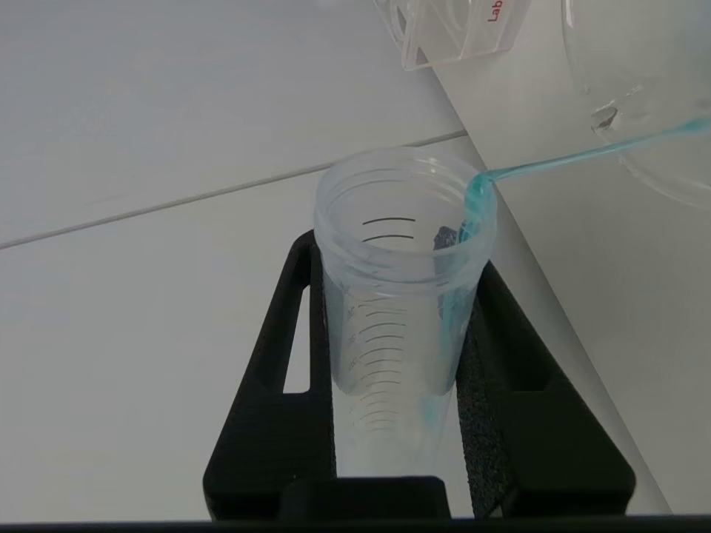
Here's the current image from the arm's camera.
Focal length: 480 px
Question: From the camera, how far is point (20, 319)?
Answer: Depth: 31.8 cm.

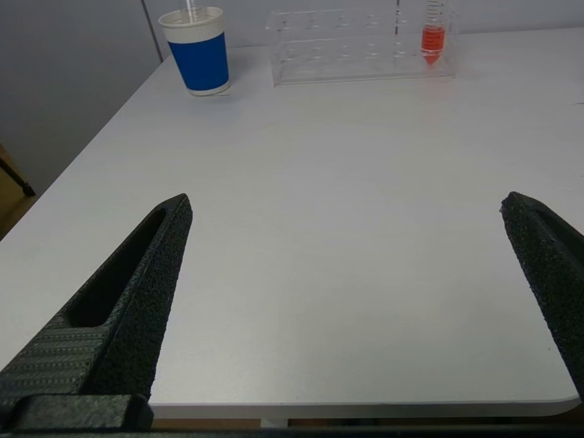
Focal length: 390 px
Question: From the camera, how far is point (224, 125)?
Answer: Depth: 45.7 cm.

